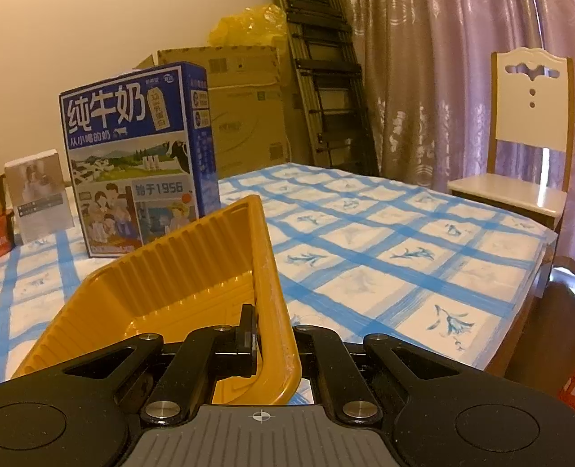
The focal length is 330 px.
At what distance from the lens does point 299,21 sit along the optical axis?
1428mm

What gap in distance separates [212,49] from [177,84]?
1.798 feet

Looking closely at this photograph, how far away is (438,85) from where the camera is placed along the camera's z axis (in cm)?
133.6

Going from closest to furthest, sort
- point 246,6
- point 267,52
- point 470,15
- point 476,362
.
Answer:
1. point 476,362
2. point 267,52
3. point 470,15
4. point 246,6

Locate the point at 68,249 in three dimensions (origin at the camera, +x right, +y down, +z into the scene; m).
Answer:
(-0.409, 0.030, 0.537)

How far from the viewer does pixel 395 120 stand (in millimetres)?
1638

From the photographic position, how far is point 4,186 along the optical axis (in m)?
0.533

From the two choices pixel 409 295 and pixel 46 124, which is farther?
pixel 46 124

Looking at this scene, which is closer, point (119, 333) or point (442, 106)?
point (119, 333)

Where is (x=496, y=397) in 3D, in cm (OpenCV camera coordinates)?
(4.4, 3.4, 5.4)

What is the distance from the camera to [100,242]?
486 mm

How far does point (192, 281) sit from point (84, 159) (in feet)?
0.986

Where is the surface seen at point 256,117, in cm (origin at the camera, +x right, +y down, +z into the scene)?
(-9.2, -35.3, 97.7)

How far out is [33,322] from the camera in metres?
0.316

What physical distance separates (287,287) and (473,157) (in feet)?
4.383

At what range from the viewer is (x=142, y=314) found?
30.7 cm

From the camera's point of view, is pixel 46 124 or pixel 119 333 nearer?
pixel 119 333

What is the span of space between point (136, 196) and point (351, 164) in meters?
1.495

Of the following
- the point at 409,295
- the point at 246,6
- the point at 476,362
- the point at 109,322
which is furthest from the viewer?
the point at 246,6

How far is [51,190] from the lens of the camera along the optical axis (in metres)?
0.597

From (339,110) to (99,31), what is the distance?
4.001ft

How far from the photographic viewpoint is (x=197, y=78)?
1.389 ft

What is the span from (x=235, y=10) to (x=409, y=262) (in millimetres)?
1474
